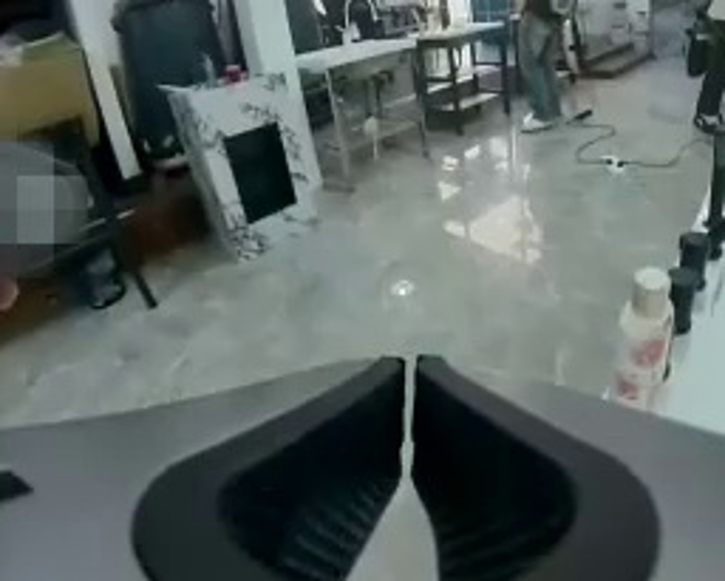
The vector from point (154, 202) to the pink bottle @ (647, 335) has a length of 7.7ft.
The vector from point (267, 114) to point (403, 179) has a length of 3.2ft.
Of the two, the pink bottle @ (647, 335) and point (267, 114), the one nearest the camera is the pink bottle @ (647, 335).
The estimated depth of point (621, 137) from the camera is 7.8ft.
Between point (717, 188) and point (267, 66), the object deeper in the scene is point (267, 66).
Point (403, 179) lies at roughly 8.3ft from the camera.
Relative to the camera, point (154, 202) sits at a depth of 7.1ft.
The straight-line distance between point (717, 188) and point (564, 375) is 2.3ft.
